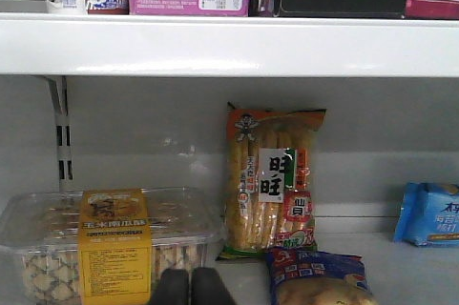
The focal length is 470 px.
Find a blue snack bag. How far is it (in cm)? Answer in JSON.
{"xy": [442, 214], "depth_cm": 64.7}
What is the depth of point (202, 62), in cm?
25.6
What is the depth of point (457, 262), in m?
0.641
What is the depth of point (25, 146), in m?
0.650
